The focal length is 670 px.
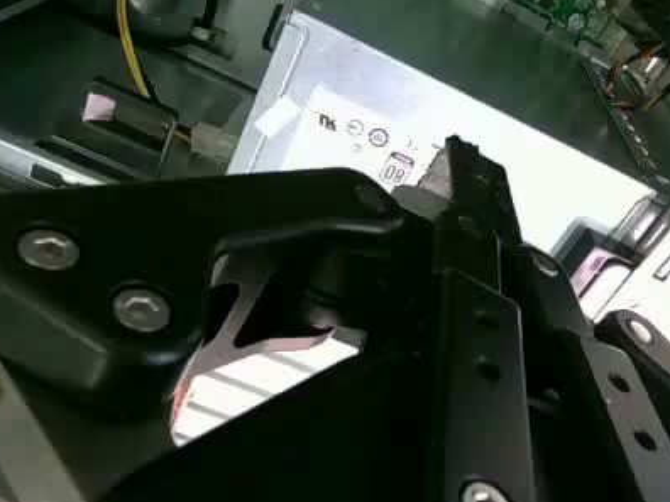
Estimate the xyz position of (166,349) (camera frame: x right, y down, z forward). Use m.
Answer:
(-0.017, 0.010, 0.072)

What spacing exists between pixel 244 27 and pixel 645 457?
327 millimetres

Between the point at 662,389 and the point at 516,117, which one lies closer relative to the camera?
the point at 662,389

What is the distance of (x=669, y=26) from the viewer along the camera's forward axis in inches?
9.24

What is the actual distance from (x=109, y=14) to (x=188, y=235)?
310 mm

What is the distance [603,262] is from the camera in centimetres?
22.0

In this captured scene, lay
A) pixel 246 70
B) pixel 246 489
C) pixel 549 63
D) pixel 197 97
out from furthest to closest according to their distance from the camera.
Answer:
pixel 246 70, pixel 197 97, pixel 549 63, pixel 246 489

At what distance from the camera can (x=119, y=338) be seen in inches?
2.79

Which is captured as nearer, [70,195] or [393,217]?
[70,195]

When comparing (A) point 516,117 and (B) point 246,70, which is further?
(B) point 246,70

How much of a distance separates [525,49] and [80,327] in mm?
270

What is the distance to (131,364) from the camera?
0.230 feet

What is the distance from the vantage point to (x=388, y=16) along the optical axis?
0.24 m

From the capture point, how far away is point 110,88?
22.7cm

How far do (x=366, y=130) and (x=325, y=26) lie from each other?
3.6 cm

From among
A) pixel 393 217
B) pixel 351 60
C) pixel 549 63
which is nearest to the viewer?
pixel 393 217

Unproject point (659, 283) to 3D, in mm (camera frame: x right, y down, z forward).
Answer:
(111, 11, 218)

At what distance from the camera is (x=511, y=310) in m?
0.10

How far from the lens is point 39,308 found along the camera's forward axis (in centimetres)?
7.1

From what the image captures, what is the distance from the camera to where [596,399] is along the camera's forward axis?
0.278 ft

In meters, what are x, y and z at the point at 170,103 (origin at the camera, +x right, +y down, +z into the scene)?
(-0.078, -0.070, 0.328)

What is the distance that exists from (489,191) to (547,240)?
101mm

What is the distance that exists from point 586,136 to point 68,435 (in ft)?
0.66
